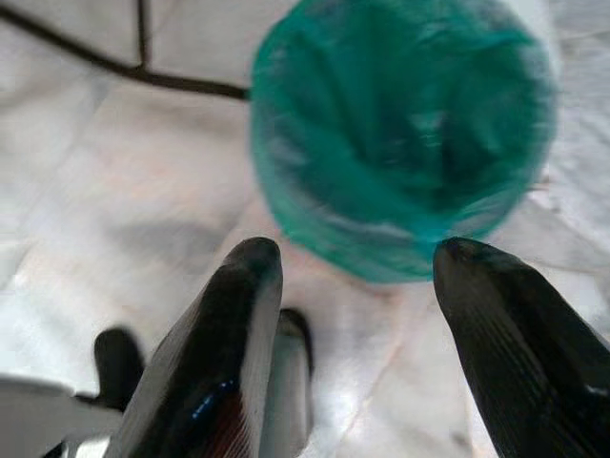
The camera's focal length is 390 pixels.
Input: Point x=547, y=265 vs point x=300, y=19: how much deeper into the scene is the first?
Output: 0.239m
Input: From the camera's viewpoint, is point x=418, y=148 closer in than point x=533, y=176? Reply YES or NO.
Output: NO
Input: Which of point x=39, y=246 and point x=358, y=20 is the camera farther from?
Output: point x=39, y=246
